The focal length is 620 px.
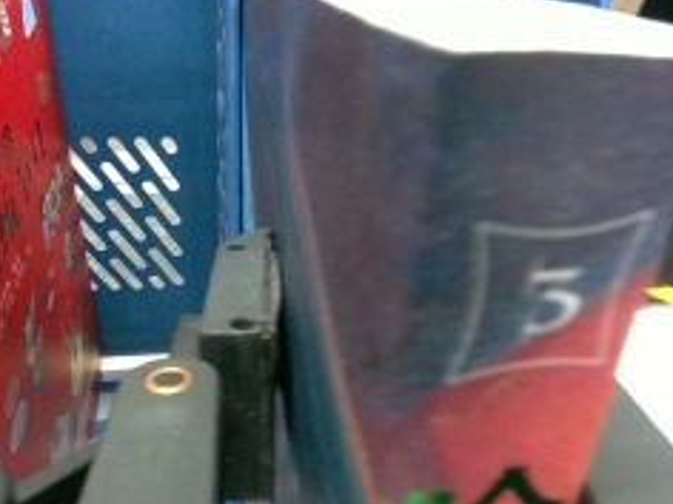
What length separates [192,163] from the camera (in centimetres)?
25.8

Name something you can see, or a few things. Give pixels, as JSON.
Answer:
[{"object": "thick book", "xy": [517, 294]}]

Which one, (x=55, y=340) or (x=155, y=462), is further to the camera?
(x=55, y=340)

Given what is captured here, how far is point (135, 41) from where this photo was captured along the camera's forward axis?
0.718ft

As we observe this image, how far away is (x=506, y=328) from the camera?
4.9 cm

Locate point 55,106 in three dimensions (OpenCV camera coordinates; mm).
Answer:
(-102, -53, 215)

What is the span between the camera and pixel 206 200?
27.2 cm

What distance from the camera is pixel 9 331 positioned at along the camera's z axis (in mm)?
169

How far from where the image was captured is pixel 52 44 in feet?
0.692

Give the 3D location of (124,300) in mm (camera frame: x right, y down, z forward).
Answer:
(-106, 24, 302)

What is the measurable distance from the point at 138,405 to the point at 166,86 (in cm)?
19.0

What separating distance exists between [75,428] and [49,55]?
0.153 meters

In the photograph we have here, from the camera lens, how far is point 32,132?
189 mm

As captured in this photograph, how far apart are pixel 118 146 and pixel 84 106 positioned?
0.022 m

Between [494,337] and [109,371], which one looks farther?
[109,371]

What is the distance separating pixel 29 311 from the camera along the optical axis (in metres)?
0.187

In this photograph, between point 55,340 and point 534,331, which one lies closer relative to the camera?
point 534,331

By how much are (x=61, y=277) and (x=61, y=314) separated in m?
0.014
